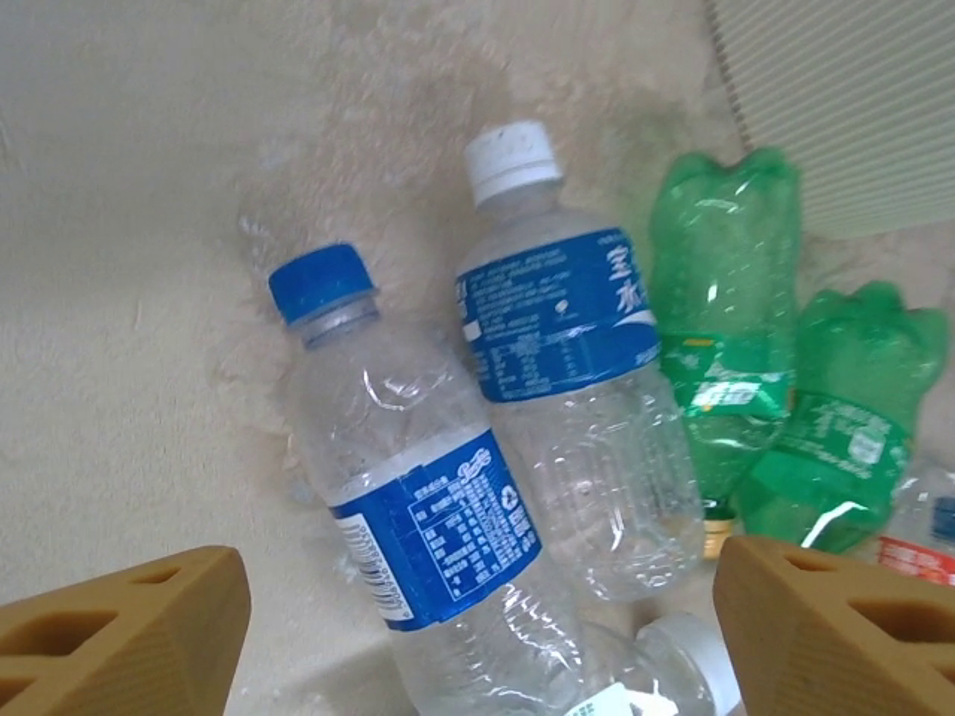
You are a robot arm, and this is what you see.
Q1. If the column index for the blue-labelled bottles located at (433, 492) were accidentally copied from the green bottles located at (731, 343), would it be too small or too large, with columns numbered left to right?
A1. too large

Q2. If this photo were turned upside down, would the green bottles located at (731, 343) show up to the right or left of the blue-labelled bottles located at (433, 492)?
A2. left

